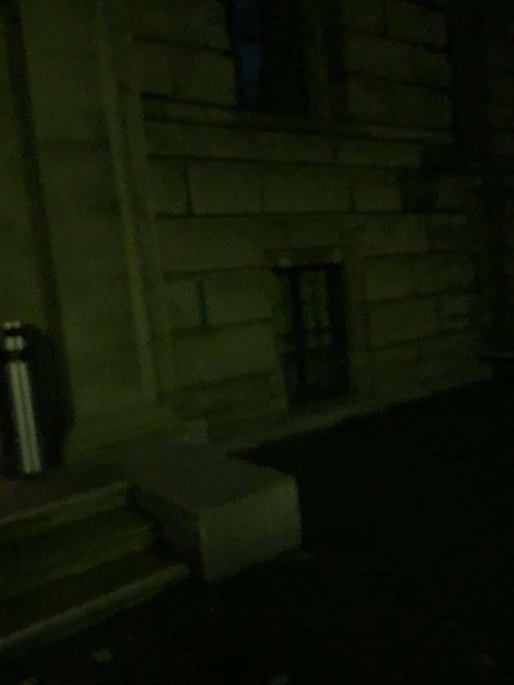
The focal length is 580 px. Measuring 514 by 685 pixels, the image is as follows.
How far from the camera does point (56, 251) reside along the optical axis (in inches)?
166

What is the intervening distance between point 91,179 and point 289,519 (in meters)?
2.82

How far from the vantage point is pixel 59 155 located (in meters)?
4.22

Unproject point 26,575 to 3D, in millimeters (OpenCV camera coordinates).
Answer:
(-1165, 1223, 2957)

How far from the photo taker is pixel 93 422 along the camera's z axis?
4324 millimetres

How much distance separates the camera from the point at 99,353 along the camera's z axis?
4.38 metres

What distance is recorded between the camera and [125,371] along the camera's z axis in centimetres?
460

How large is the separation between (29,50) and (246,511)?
3.50 meters

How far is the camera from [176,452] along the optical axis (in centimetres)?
403

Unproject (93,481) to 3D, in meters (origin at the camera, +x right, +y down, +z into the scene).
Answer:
(-1.02, 0.92, 3.65)

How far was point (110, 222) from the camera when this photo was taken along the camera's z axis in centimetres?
444

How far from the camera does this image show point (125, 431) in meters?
4.52

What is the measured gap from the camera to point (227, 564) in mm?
3117

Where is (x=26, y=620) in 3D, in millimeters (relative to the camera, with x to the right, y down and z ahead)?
(-1077, 1344, 2732)
